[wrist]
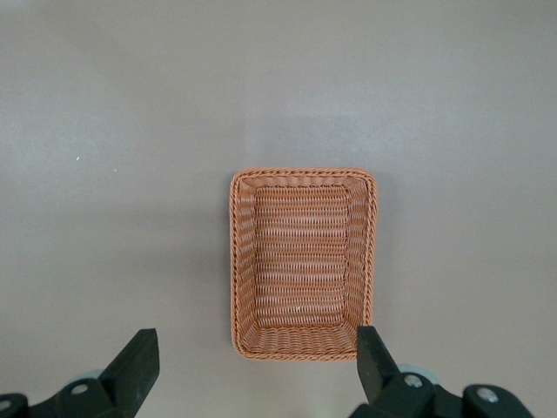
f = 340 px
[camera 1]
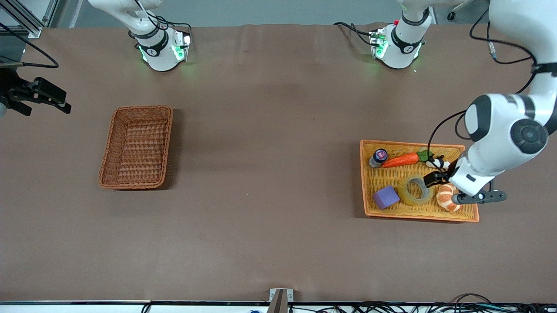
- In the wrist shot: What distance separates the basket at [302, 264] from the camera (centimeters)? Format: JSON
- {"value_cm": 62.5}
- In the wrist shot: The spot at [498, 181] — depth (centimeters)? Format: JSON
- {"value_cm": 59.8}
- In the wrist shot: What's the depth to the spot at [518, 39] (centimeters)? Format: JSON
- {"value_cm": 56.6}
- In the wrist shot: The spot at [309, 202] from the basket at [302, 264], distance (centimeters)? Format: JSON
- {"value_cm": 11.6}
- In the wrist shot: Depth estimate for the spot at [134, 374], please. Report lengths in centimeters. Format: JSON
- {"value_cm": 12.4}
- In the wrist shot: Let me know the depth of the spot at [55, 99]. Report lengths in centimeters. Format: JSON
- {"value_cm": 60.3}
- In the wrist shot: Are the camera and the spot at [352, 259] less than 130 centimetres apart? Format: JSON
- {"value": true}
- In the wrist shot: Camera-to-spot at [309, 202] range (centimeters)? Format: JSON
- {"value_cm": 61.0}
